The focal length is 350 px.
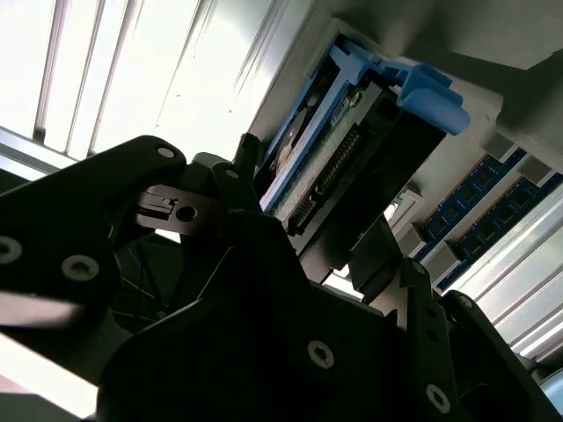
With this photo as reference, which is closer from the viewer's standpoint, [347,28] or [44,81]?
[347,28]

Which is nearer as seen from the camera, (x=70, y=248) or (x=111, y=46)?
(x=70, y=248)

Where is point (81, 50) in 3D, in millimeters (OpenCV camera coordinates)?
(-132, -105, 228)

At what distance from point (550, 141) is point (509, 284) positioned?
0.273 meters

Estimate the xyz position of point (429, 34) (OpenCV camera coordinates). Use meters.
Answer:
(0.093, -0.109, 0.214)

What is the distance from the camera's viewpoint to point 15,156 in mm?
266

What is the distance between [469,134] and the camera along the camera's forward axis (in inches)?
9.57

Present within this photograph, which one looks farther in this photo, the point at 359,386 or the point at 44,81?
the point at 44,81

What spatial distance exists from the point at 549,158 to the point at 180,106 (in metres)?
0.216

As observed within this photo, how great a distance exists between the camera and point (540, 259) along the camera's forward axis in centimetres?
30.7

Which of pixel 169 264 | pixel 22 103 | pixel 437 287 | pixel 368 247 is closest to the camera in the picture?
pixel 368 247

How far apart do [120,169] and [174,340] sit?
0.046 metres

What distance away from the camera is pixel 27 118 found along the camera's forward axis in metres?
0.252

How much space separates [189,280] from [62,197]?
4.0 centimetres

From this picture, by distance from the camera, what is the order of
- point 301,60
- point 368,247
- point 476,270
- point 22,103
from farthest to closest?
point 476,270 → point 22,103 → point 301,60 → point 368,247

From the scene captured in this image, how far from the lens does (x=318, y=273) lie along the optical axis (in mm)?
118

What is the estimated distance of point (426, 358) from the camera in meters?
0.078

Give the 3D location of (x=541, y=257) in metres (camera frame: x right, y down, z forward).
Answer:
(0.232, 0.043, 0.306)

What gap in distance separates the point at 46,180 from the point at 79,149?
22.0 cm

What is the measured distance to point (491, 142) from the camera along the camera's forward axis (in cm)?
23.9

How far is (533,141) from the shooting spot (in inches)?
4.08

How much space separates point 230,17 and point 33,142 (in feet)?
0.577

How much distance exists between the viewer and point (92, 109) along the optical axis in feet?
0.814
